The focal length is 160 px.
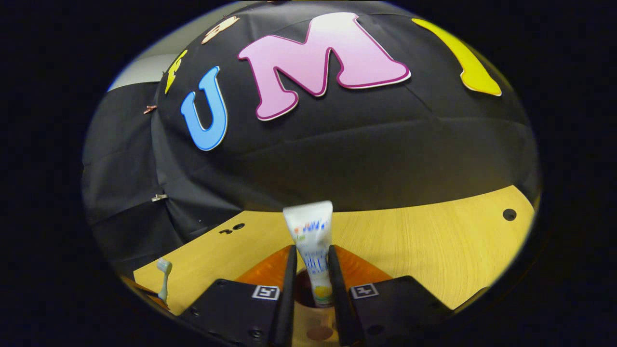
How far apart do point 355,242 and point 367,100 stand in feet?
1.054

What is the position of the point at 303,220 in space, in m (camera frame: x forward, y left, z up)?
(0.127, 0.005, -0.041)

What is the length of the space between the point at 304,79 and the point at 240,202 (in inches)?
22.20

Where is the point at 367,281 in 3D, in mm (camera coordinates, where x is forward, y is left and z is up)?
(70, -36, -73)

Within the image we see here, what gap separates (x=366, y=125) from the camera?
0.273m

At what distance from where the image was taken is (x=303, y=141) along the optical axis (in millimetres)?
343

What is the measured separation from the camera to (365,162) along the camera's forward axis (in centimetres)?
31.6

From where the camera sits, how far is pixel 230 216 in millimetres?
684

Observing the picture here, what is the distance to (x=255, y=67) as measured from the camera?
275mm

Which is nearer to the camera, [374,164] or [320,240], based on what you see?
[320,240]

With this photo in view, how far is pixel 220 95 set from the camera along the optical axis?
347 millimetres

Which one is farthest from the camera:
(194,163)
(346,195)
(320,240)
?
(194,163)

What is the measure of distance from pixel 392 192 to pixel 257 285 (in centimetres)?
34.9

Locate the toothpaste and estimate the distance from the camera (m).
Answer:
(312,241), 0.120 m

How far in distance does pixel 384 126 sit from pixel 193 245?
74.9cm

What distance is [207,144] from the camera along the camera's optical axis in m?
0.460

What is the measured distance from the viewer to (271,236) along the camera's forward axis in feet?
1.336

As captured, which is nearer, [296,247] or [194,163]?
[296,247]
